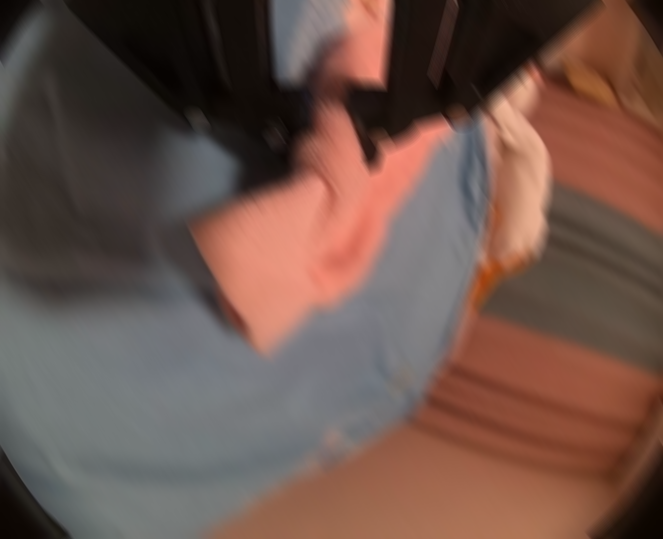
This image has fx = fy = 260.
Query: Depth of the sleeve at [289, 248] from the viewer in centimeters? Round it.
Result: 9 cm
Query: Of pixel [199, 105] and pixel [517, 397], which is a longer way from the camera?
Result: Pixel [517, 397]
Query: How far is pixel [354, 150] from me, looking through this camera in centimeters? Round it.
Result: 8 cm
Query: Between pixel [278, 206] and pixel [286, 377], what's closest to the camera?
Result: Pixel [278, 206]
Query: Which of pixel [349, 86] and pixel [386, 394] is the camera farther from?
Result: Pixel [386, 394]
